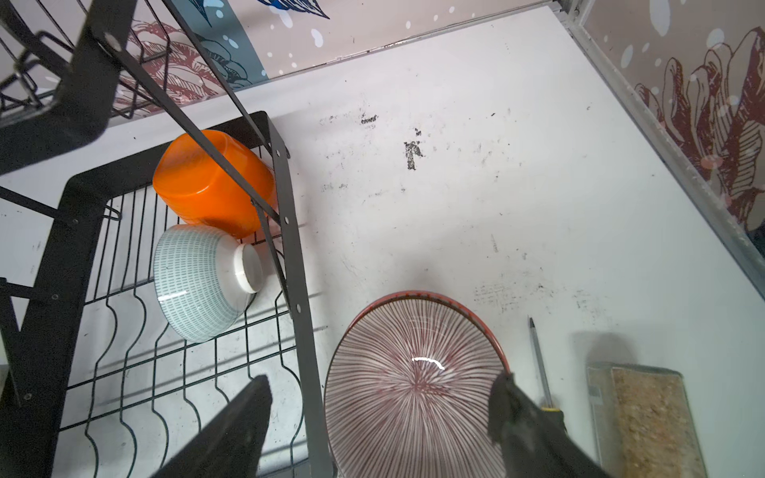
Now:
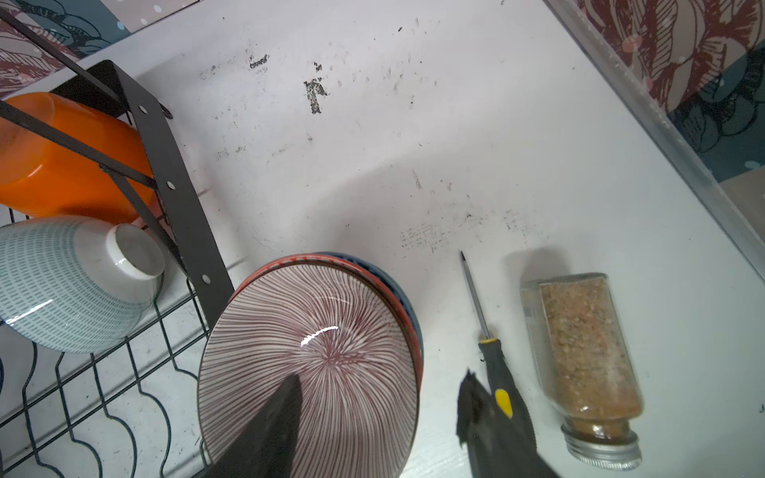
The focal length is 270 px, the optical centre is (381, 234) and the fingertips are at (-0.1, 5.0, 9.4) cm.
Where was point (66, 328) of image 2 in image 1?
[190, 316]
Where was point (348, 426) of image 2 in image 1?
[430, 451]
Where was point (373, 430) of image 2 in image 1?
[456, 461]
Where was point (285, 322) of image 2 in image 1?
[387, 344]
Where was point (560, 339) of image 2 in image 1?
[631, 425]
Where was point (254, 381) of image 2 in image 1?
[353, 388]
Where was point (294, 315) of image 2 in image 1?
[395, 339]
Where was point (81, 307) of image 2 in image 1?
[205, 302]
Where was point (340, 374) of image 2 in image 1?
[424, 401]
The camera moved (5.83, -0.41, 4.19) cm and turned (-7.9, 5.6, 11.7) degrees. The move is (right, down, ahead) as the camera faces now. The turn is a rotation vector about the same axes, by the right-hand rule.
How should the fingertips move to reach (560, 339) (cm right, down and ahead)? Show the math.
Match in image 1: (631, 425)
Lens distortion: small
Corrected for the turn = (631, 425) rotated by (7.9, -5.6, -11.7) degrees = (596, 319)
Parallax in x = 596 - 560 = 36 px
Pixels from centre = 596 - 381 = 215 px
Depth = (focal length * move right - pixels from centre * move ahead) / parallax = (270 * 5.83 - 215 * 4.19) / 36 = (1574.1 - 900.85) / 36 = 673.25 / 36 = 18.7 cm
Right of the camera: about 12.5 cm
Down from the camera: about 6.8 cm
From the fingertips = (right, down, depth) - fingertips = (12.5, 6.8, 18.7) - (-0.1, 5.0, 9.4) = (12.6, 1.8, 9.3) cm
If I closed now, would that point be between the fingertips? no
